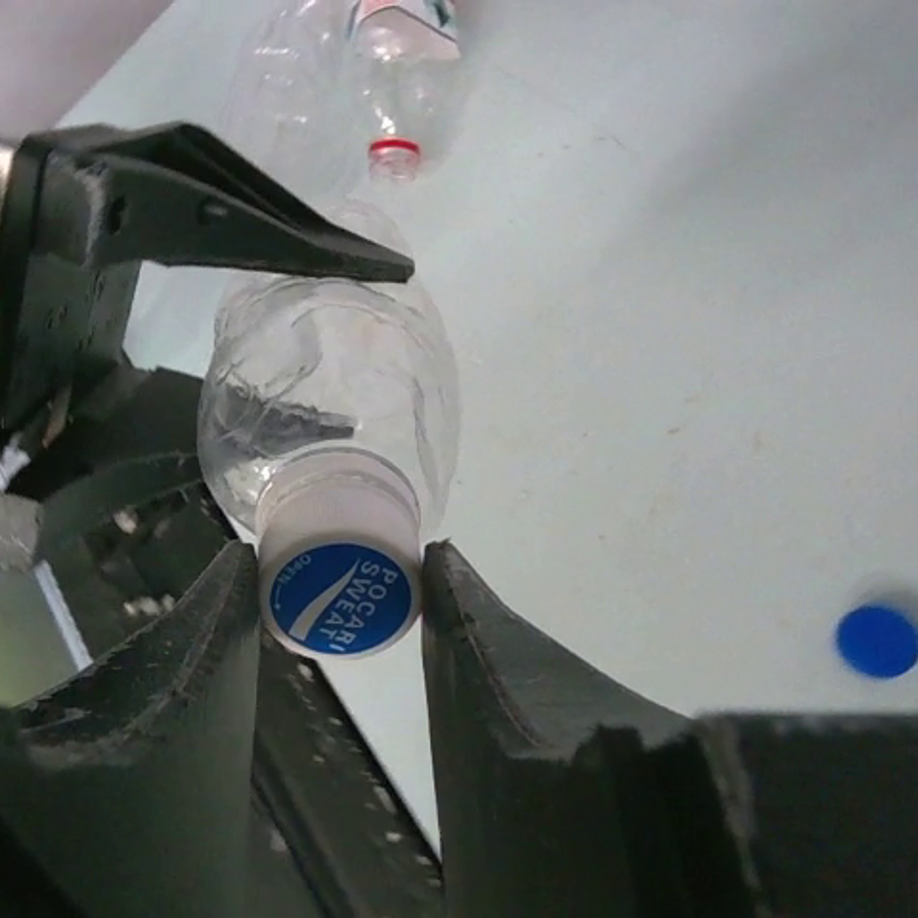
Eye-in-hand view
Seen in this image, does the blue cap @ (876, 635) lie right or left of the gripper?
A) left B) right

B

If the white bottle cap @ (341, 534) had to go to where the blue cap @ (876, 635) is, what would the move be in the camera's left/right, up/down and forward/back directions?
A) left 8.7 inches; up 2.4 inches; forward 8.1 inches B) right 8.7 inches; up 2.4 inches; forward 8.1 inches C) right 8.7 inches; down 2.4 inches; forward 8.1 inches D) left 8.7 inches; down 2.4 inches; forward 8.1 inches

C

